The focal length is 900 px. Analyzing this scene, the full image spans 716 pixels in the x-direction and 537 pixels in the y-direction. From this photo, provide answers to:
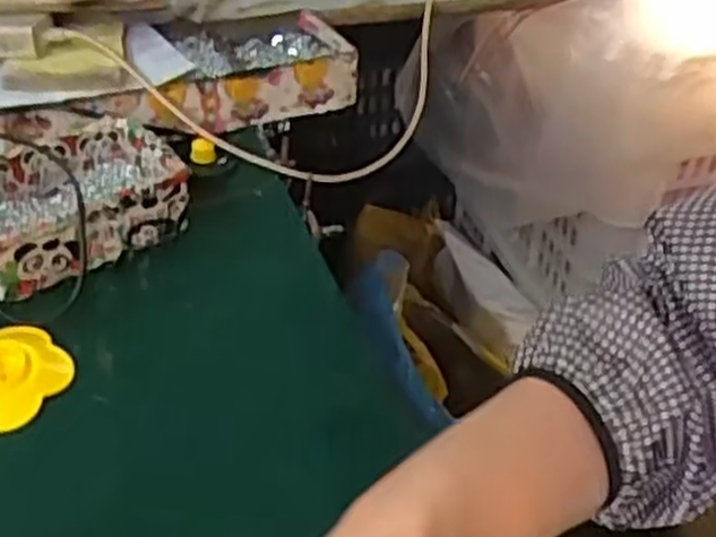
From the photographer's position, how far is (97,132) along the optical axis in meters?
0.663

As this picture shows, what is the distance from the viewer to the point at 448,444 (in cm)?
32.3

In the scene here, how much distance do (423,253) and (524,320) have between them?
0.220 metres

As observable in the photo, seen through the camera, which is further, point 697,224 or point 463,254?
point 463,254

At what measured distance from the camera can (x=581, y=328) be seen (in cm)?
37.3

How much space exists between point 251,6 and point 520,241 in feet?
1.687

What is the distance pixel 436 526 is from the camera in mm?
297

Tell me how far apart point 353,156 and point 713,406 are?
106.8 cm

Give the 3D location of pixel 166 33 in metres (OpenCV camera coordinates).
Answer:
(-0.169, -0.208, 0.798)

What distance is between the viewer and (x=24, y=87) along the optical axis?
26.81 inches

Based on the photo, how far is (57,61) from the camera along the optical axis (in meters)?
0.702

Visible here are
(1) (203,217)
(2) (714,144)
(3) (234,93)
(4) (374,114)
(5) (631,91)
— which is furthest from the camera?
(4) (374,114)

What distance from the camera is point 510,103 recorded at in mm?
1032

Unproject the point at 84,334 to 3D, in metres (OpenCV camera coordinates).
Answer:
(-0.172, 0.041, 0.566)

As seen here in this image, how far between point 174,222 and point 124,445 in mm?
189

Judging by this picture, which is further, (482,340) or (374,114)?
(374,114)

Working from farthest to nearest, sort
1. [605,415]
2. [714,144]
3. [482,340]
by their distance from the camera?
[482,340], [714,144], [605,415]

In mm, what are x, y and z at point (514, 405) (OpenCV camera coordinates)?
(61, 53, 351)

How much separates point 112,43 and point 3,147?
0.502 ft

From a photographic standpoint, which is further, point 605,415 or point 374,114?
point 374,114

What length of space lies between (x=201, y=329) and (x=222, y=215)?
12.4cm

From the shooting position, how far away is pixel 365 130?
135.4 centimetres

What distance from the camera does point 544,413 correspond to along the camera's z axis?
13.73 inches
